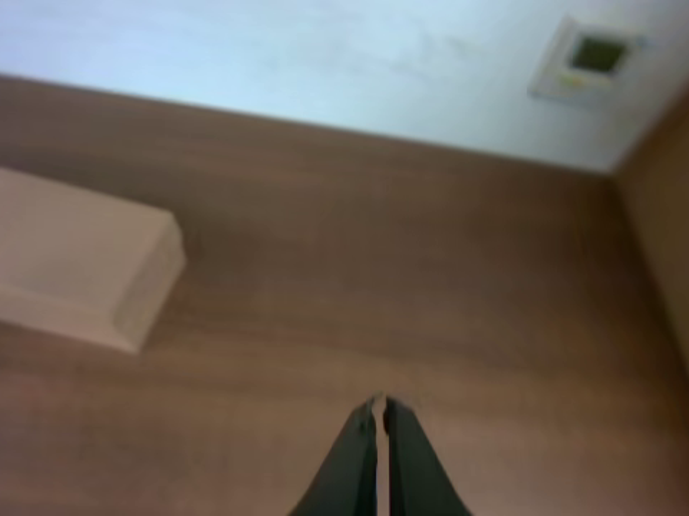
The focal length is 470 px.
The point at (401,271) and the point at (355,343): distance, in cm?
It's about 13.2cm.
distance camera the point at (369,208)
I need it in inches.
28.3in, roughly.
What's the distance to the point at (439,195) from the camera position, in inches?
Looks like 29.8in.
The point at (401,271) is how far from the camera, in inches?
I'd say 25.9in.
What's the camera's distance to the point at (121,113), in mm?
It's about 767mm away.
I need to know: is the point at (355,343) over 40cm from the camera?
Yes
